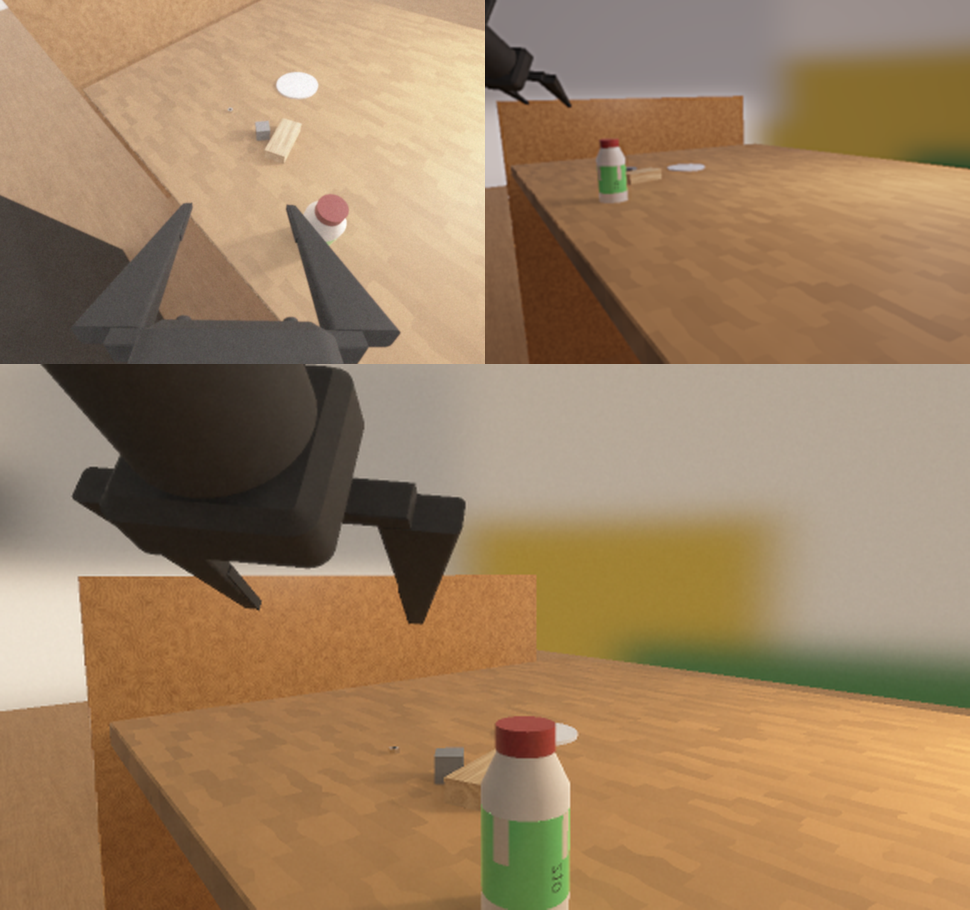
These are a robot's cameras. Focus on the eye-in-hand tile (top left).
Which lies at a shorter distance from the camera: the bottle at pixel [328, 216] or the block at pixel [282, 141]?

The bottle

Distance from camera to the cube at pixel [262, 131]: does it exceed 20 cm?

Yes

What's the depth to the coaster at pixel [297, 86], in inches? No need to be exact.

18 in

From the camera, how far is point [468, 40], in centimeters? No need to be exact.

51 cm

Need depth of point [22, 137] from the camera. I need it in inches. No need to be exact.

59 in

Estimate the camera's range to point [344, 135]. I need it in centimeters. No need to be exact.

39 cm

